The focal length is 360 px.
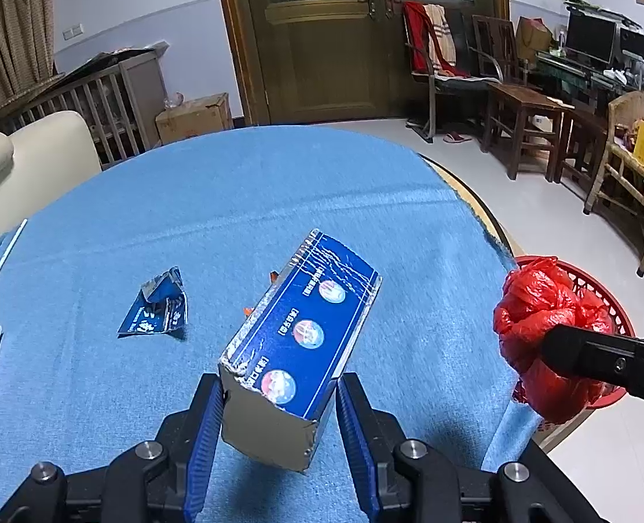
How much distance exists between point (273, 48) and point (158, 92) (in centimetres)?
86.5

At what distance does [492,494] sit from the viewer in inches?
2.47

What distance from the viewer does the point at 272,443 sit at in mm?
115

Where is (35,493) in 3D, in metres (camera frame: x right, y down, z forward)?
(-0.059, 0.048, 0.044)

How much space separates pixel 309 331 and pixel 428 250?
285 millimetres

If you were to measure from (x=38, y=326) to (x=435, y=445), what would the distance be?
430 mm

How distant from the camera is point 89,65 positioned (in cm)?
144.5

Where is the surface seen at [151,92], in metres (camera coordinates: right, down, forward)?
(-1.069, -1.137, 1.944)

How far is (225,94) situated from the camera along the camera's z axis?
2315mm

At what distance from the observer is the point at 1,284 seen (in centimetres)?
38.8

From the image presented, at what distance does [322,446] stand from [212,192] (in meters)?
0.417

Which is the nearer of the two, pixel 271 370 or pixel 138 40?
pixel 271 370

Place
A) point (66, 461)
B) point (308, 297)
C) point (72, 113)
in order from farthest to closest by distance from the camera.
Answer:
point (72, 113) > point (66, 461) > point (308, 297)

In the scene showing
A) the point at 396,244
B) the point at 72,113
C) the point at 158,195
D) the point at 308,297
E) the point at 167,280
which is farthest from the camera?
the point at 72,113

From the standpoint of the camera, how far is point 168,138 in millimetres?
2056

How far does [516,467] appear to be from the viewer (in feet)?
0.215

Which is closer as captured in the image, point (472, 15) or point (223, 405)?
point (223, 405)

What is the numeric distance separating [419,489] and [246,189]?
497 millimetres

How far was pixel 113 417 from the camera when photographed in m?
0.232

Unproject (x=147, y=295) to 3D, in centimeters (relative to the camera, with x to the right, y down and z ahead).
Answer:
(-17.1, 3.2, 31.9)

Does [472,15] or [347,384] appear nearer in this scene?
[347,384]

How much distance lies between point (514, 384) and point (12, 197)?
0.884 m

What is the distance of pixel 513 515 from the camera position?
0.167 feet
